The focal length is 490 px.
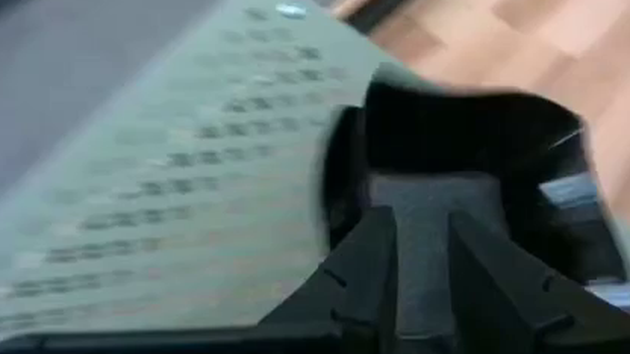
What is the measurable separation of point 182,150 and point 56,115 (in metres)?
1.273

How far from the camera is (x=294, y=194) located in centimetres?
20.6

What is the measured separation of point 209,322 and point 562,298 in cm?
15.4

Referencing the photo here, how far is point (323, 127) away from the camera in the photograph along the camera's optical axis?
21.3 cm

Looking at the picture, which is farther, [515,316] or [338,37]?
[338,37]

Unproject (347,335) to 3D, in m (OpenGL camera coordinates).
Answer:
(0.003, -0.013, -0.042)

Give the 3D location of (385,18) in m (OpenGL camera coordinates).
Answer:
(0.059, 0.133, -0.400)

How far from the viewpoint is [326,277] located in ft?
0.241

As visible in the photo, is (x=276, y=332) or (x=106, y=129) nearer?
(x=276, y=332)

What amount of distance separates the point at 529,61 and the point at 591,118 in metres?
0.069

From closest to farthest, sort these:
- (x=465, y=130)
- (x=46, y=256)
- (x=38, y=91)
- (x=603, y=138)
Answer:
1. (x=465, y=130)
2. (x=46, y=256)
3. (x=603, y=138)
4. (x=38, y=91)

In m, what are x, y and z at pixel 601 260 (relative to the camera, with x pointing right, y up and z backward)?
(0.095, -0.028, -0.153)

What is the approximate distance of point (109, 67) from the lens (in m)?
1.365

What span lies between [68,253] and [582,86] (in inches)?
14.57

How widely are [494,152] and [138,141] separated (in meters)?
0.147

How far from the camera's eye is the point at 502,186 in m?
0.187

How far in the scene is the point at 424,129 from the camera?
0.186 m

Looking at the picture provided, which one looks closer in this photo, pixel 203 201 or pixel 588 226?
pixel 588 226

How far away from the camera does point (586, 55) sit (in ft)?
1.251

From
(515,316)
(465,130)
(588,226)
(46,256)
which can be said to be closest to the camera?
(515,316)

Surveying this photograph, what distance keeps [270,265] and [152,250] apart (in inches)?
1.83

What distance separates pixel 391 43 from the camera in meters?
0.393

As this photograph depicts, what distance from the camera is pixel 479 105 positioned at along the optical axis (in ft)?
0.583
